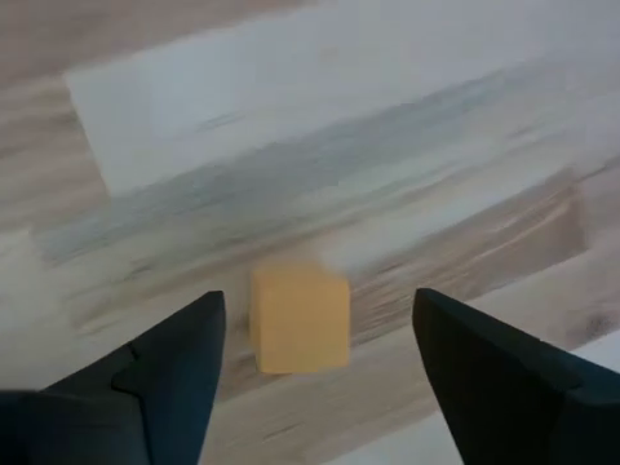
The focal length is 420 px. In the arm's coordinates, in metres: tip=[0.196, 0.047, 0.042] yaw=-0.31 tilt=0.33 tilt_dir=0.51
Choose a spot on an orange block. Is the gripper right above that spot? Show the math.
Orange block: at (300, 320)
Spot straight below the gripper: (293, 286)
Offset right in the picture ≈ 0.003 m
Offset up in the picture ≈ -0.012 m
Picture right, in the arm's axes = (cos(yaw), sin(yaw)) = (cos(-0.31), sin(-0.31)) = (0.952, -0.305)
Picture up, in the arm's axes = (-sin(yaw), cos(yaw)) = (0.305, 0.952)
Move = offset right * picture right + offset up * picture up = 0.003 * (0.952, -0.305) + (-0.012) * (0.305, 0.952) = (-0.001, -0.012) m
Goal = tip + move = (0.196, 0.047) + (-0.001, -0.012) = (0.195, 0.035) m
Length of the move = sqrt((-0.001)^2 + (-0.012)^2) = 0.012 m
Lined up (within 0.02 m)? 0.012 < 0.02, so yes
